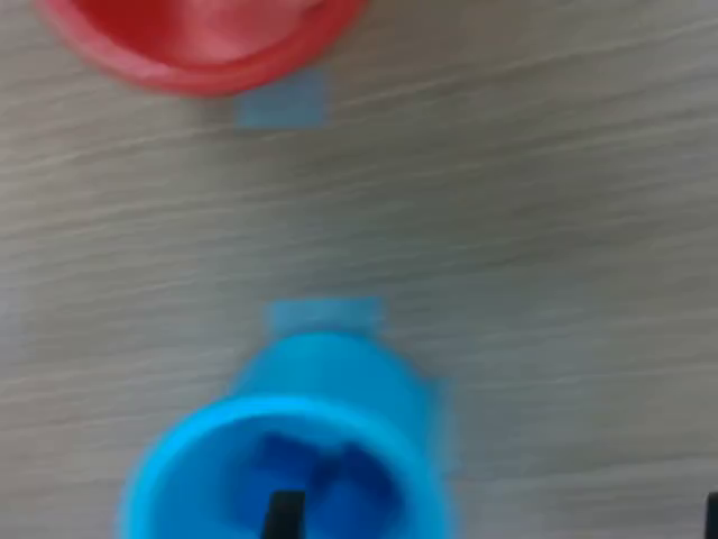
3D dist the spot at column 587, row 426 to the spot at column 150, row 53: 20 cm
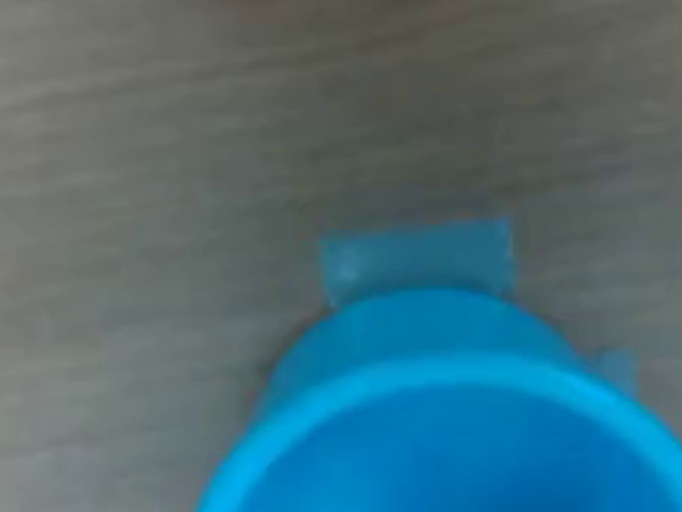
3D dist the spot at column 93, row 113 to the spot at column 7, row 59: 2 cm
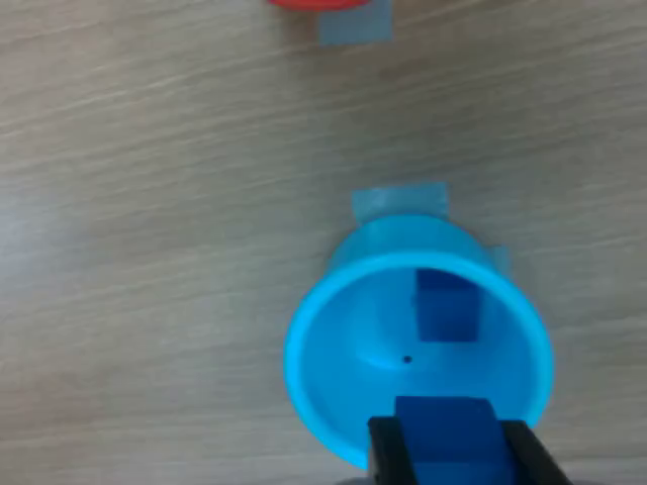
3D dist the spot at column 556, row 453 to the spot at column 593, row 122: 17 cm
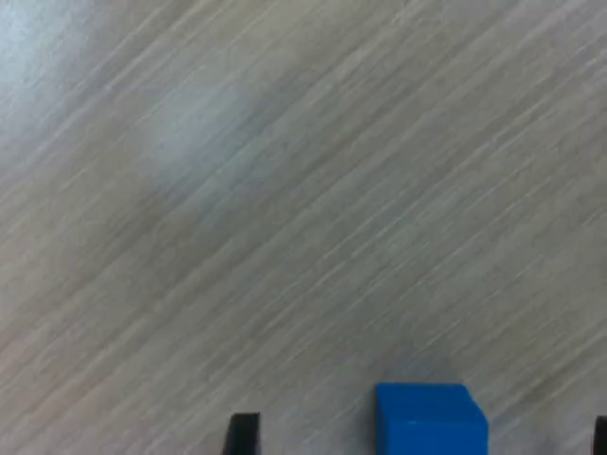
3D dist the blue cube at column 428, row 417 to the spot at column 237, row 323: 6 cm
